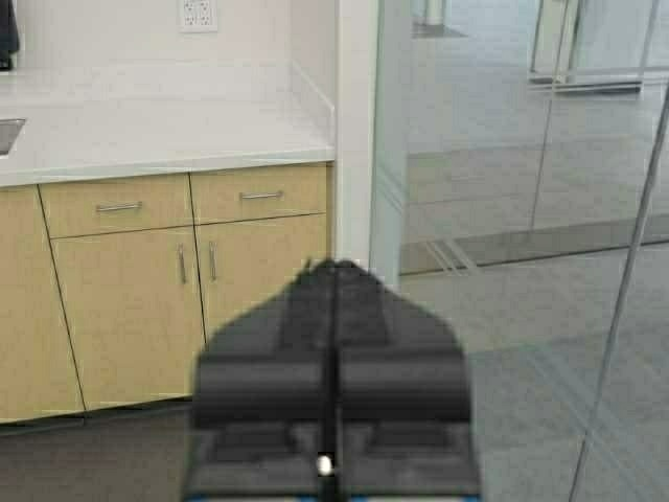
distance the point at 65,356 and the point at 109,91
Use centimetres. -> 76 centimetres
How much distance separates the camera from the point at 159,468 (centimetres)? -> 167 centimetres
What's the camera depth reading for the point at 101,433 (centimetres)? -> 177 centimetres
